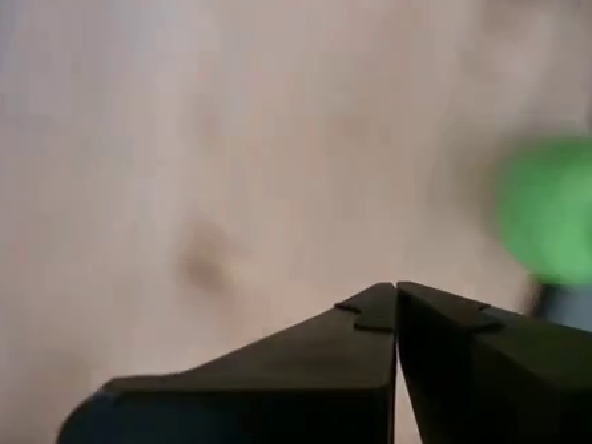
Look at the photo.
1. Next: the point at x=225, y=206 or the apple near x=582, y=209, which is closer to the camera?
The apple near x=582, y=209.
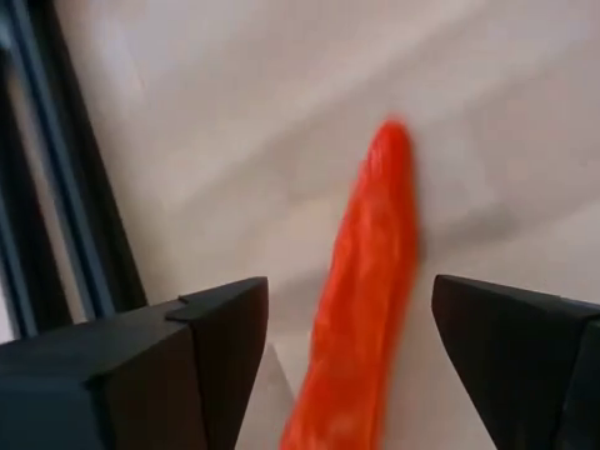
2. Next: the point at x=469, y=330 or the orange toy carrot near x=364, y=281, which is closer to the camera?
The point at x=469, y=330.
